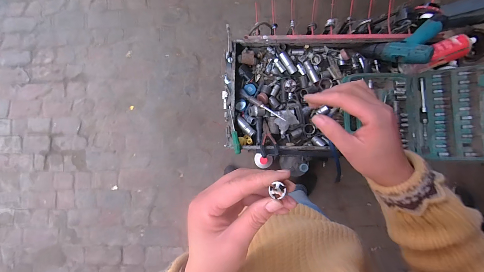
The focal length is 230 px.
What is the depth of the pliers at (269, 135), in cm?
69.4
